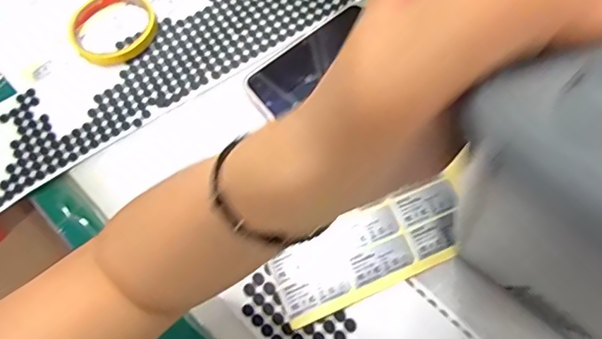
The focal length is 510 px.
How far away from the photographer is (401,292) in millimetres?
400

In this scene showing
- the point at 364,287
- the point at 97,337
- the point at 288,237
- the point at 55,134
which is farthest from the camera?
the point at 55,134

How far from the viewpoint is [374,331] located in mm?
396

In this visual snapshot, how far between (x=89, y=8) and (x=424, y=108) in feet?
1.760

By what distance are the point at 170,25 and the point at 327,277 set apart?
12.23 inches

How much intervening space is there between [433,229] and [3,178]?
391 millimetres

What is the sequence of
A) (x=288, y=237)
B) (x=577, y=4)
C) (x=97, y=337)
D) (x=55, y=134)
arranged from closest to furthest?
1. (x=577, y=4)
2. (x=288, y=237)
3. (x=97, y=337)
4. (x=55, y=134)

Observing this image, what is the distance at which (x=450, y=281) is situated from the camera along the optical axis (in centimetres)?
40.4

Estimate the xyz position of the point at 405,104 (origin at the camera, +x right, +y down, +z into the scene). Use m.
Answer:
(0.019, -0.012, 0.092)

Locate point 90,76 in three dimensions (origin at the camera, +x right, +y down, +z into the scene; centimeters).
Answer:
(-21.1, -9.4, 51.6)

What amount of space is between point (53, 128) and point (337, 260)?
30.3 centimetres

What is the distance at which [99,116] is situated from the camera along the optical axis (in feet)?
1.642

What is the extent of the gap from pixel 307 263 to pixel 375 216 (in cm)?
6.6

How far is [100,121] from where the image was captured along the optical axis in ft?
1.634

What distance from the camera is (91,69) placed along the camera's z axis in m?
0.521

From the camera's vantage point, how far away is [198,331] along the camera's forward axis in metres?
0.409

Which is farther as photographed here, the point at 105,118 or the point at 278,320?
the point at 105,118

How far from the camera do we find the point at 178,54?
1.705 ft

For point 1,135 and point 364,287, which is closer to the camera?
point 364,287

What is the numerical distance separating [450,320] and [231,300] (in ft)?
0.556

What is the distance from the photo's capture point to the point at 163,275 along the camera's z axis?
0.264m

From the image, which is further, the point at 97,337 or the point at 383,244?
the point at 383,244

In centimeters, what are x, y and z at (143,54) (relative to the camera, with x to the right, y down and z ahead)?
(-16.0, -11.8, 52.1)
